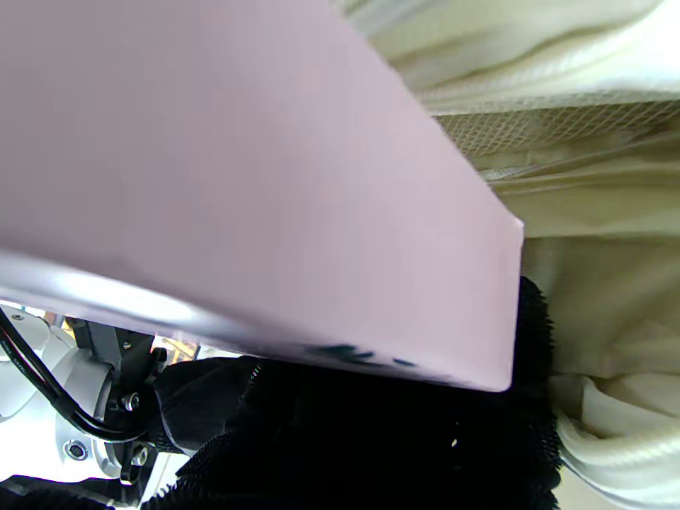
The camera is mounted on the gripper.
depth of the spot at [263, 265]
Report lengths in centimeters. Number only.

5.3

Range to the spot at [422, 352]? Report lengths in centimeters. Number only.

7.5

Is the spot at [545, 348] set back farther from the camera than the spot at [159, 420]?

no

